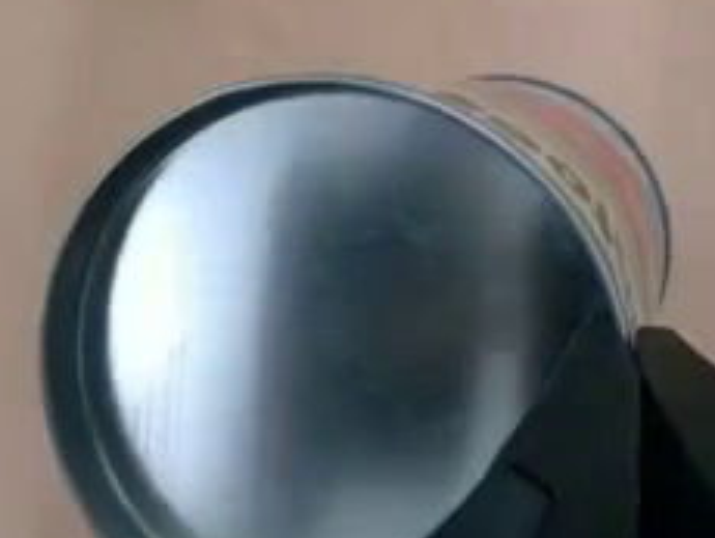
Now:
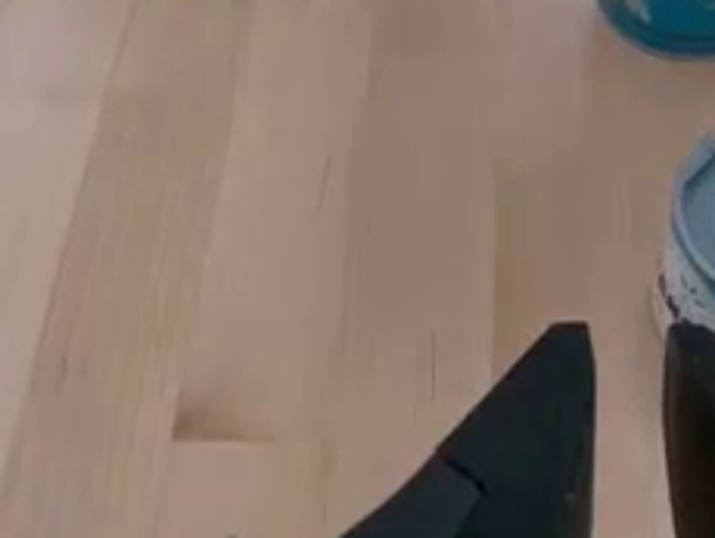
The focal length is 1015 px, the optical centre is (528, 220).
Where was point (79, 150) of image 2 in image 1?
out of view
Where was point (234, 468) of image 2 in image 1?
out of view
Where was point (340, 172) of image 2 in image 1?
out of view
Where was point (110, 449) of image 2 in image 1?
out of view
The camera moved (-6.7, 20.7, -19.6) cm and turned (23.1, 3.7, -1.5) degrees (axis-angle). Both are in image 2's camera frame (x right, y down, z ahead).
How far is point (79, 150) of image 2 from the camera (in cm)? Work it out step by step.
Same point in image 1: out of view, so can't triangulate
Depth ≈ 35.0 cm
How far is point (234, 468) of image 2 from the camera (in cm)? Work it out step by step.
Same point in image 1: out of view, so can't triangulate
Depth ≈ 29.2 cm
